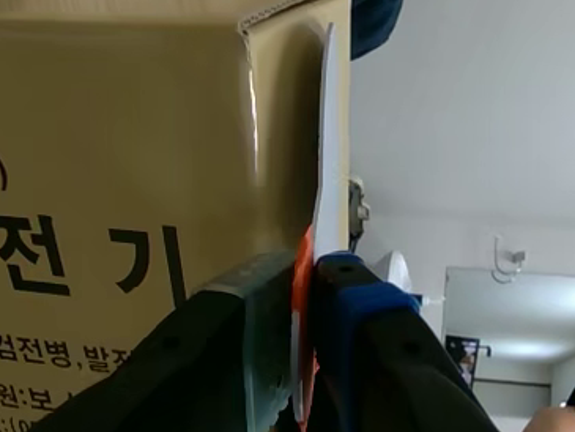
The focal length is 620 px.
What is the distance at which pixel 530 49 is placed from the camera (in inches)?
57.31

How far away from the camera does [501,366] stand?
2669mm

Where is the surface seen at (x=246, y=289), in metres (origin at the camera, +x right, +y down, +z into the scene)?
(-0.007, 0.012, 0.103)

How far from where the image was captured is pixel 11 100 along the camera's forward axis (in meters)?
0.13

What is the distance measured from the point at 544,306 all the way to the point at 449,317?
1.292ft

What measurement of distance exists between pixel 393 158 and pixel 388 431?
2.09m

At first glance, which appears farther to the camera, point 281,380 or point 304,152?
point 304,152

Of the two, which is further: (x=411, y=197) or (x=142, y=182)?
(x=411, y=197)

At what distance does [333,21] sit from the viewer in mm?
167

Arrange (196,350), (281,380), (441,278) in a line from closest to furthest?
1. (196,350)
2. (281,380)
3. (441,278)

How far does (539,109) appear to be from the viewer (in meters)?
1.67

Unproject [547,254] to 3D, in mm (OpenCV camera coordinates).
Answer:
(1041, 153, 2362)

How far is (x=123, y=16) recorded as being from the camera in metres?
0.12

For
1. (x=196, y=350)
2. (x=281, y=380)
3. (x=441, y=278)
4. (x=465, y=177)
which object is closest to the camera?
(x=196, y=350)

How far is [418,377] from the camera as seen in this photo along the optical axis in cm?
7.8

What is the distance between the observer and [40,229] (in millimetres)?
139

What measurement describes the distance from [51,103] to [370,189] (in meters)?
2.31

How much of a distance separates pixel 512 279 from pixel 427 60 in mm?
1180

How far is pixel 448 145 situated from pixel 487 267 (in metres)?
0.70

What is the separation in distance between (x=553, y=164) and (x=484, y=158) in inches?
8.82

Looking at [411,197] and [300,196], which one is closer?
[300,196]

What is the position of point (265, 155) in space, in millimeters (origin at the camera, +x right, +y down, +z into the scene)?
(-4, -12, 125)

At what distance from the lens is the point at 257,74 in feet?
0.39
